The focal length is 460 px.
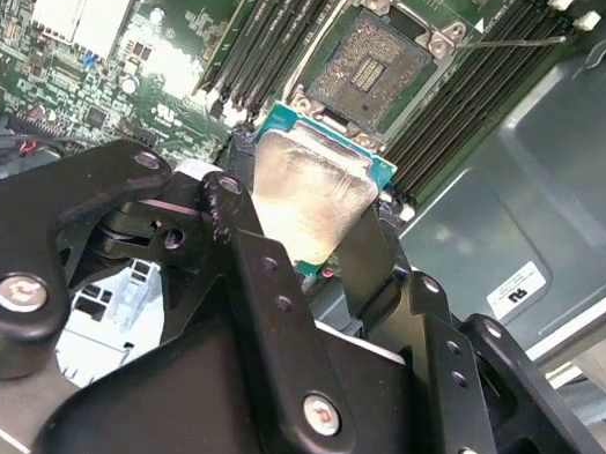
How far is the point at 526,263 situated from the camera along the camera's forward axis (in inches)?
9.22

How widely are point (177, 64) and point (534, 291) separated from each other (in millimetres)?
229

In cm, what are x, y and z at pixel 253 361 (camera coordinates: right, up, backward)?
(-0.7, -2.0, -6.8)

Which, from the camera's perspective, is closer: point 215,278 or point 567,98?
point 215,278

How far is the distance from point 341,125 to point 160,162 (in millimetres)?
199

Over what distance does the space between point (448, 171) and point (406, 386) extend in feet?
0.823

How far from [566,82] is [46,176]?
28.6cm

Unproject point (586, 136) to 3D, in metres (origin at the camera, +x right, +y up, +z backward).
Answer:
(0.145, 0.046, -0.240)

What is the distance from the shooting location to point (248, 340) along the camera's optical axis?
0.236 feet

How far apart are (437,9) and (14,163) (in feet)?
0.918

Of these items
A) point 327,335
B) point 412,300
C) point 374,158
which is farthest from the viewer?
point 374,158

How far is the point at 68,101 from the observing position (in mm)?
278

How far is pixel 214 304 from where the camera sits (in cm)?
8.9

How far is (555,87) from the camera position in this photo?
0.276 meters

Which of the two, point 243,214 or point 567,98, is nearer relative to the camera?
point 243,214

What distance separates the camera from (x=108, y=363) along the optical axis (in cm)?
30.3

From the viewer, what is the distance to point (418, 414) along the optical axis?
0.080 metres

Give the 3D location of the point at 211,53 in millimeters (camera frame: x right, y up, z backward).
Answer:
(-54, 102, -264)

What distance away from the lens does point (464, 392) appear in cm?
8.4

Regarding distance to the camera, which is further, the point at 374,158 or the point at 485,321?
the point at 374,158

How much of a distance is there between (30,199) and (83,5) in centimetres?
21.5

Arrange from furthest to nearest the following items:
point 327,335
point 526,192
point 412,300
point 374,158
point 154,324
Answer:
1. point 154,324
2. point 526,192
3. point 374,158
4. point 412,300
5. point 327,335

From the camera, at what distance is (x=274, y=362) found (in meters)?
0.066
